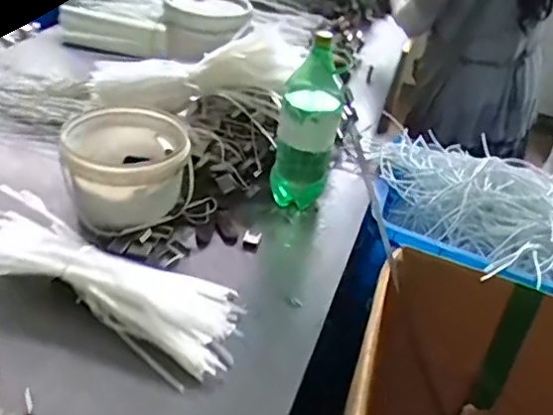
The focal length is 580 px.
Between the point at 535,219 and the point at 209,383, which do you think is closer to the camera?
the point at 209,383

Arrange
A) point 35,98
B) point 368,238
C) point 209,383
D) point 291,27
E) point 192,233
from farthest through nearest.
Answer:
point 291,27 > point 35,98 > point 368,238 > point 192,233 > point 209,383

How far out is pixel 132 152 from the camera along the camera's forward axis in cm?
114.6

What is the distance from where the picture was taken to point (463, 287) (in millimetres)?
1041

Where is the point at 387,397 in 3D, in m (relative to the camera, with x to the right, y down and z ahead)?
(0.232, 0.397, 1.222)

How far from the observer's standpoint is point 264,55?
1.156 metres

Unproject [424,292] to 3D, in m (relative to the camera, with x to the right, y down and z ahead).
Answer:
(0.275, 0.158, 1.088)

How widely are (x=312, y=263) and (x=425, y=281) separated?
0.214m

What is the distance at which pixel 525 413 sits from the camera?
1131 mm

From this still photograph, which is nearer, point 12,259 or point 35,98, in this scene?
point 12,259

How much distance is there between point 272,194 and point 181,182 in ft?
0.599

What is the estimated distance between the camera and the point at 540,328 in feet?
3.371

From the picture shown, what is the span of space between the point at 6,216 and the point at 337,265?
1.861 ft

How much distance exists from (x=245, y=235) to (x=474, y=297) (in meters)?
0.421

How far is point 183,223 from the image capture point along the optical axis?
1054 millimetres

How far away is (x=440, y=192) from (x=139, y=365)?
2.485ft

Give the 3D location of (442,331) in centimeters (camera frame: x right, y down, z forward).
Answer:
(31.5, 23.5, 111.2)

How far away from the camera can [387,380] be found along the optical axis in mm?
1213

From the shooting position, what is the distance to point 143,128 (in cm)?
112.4

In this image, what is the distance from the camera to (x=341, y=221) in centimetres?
114.4

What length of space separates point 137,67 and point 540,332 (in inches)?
38.93

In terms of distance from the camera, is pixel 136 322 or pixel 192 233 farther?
pixel 192 233

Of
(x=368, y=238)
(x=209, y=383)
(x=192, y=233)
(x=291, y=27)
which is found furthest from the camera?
(x=291, y=27)
